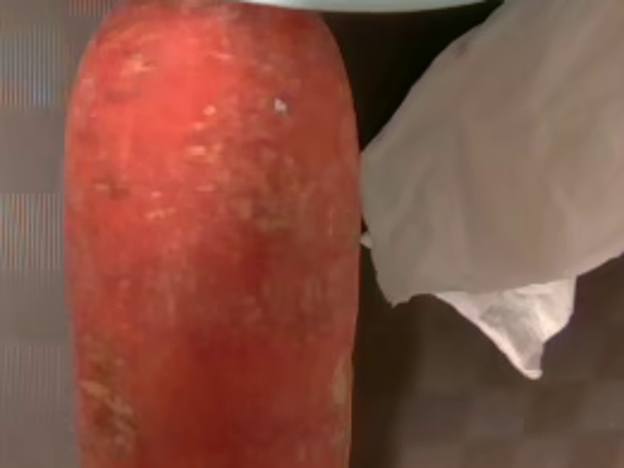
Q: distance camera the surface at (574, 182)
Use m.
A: ~0.122 m
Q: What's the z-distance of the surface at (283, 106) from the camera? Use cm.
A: ~7.2 cm
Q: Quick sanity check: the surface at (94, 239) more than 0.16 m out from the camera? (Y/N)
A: N
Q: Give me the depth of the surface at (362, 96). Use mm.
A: ~121 mm
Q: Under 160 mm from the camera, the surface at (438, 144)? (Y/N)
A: Y
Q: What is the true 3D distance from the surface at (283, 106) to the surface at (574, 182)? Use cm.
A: ~6.5 cm
